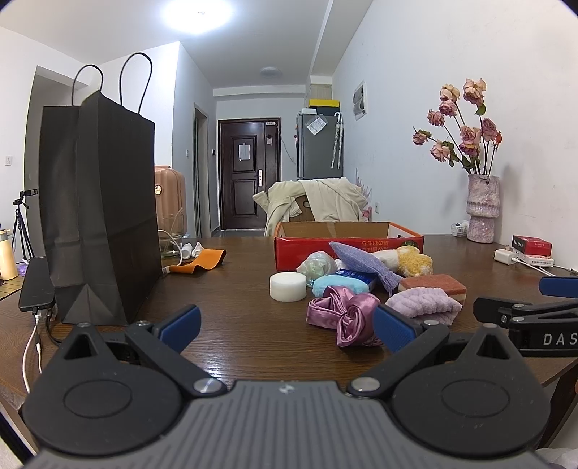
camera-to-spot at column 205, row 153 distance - 407.5 cm.
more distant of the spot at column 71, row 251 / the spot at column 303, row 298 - The spot at column 303, row 298.
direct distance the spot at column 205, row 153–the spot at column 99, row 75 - 217.7 cm.
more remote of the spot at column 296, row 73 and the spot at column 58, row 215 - The spot at column 296, row 73.
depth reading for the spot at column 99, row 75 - 232.6 cm.
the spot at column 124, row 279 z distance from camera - 32.9 cm.
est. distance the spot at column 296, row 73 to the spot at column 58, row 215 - 425.4 cm.
